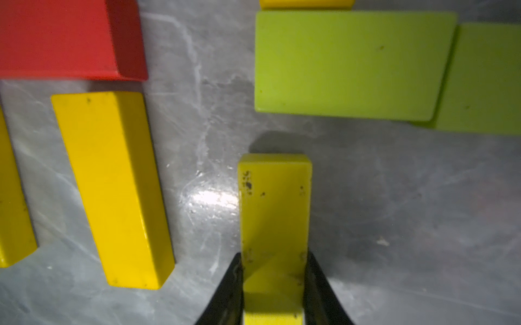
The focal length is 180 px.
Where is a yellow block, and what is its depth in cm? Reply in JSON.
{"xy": [102, 120], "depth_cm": 7.2}
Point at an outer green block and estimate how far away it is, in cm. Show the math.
Position in the image: (340, 63)
Edges: (256, 62), (445, 67)
Apparent size = √((445 - 256)² + (67 - 62)²) = 189 px
True size ≈ 5.8 cm
Depth = focal length × true size / apparent size = 180 × 5.8 / 189 = 5.5 cm
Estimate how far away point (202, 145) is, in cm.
8.7
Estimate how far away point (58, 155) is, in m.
0.10
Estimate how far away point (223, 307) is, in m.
0.07
